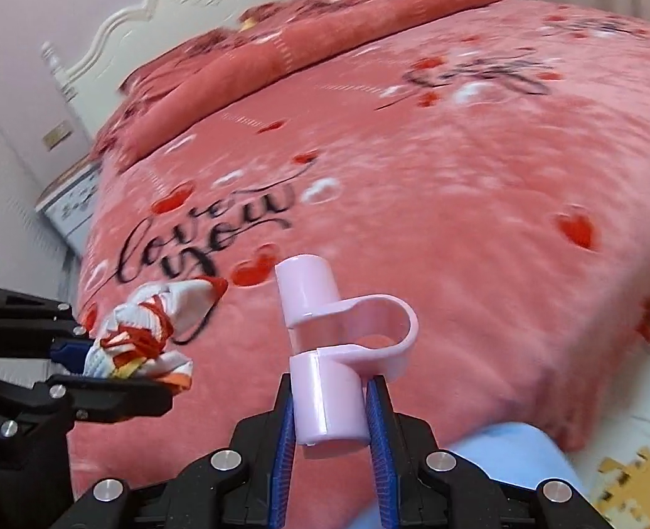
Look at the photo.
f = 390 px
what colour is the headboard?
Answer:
the headboard is white.
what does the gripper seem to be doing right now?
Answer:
it seems to be holding up a plastic object in front of a bed, maybe to move it or put it somewhere.
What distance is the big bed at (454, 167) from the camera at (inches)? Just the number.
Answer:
15.2
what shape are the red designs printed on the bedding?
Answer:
they're heart-shaped.
